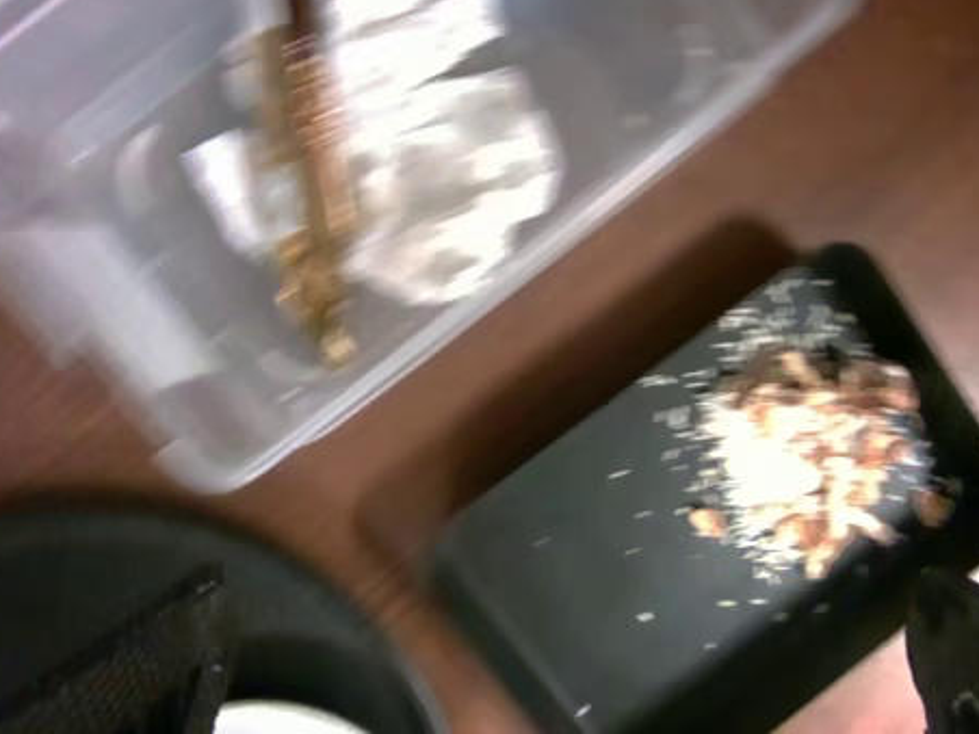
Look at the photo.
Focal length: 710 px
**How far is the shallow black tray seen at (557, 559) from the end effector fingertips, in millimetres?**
289 millimeters.

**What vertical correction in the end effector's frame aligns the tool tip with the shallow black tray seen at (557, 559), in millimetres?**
189 millimeters down.

